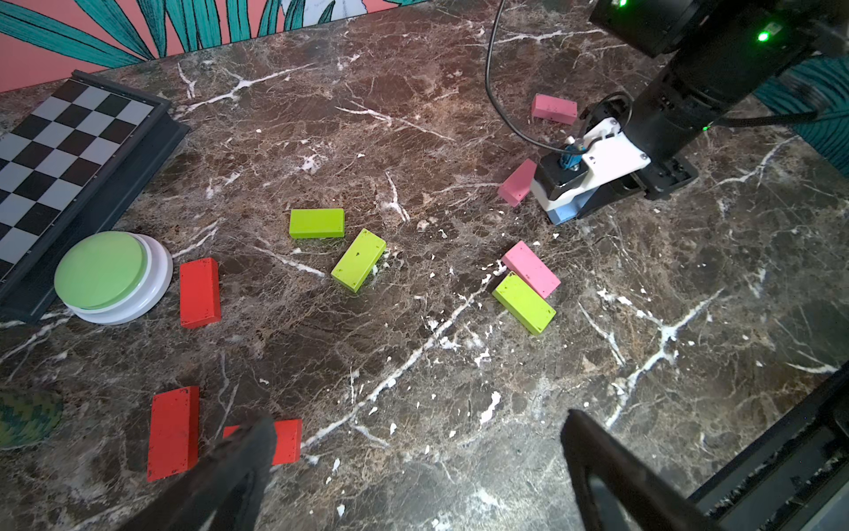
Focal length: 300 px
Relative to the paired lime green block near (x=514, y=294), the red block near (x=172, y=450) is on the left in the image.
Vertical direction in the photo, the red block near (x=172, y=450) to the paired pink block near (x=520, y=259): up.
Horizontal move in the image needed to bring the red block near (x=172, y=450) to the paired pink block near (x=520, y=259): right.
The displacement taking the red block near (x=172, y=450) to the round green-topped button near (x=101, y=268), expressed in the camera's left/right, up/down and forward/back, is 91 mm to the left, 138 mm up and 31 mm forward.
